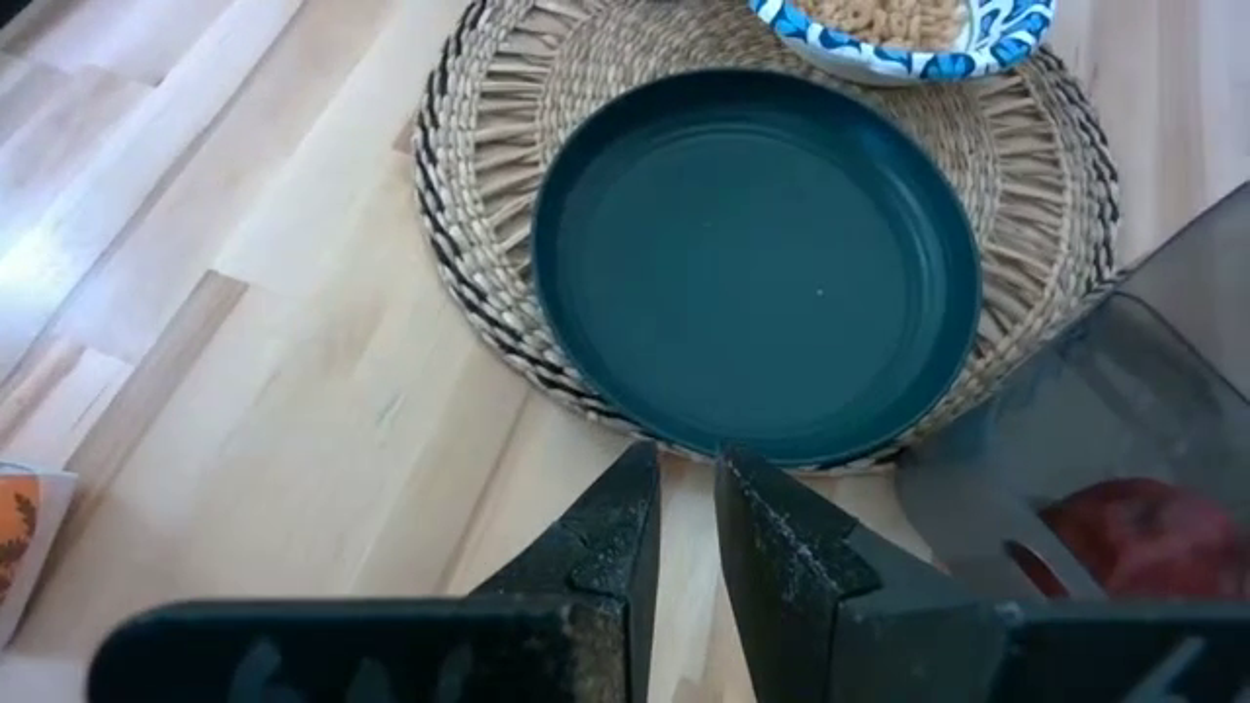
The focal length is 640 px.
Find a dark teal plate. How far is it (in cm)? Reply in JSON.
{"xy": [756, 264], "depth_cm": 29.8}
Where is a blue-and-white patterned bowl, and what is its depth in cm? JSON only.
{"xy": [997, 45], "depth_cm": 31.3}
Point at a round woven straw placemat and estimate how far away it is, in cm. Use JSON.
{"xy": [543, 57], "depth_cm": 35.2}
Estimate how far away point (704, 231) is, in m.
0.301
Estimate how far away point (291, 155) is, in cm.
32.0
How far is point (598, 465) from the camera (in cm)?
26.9
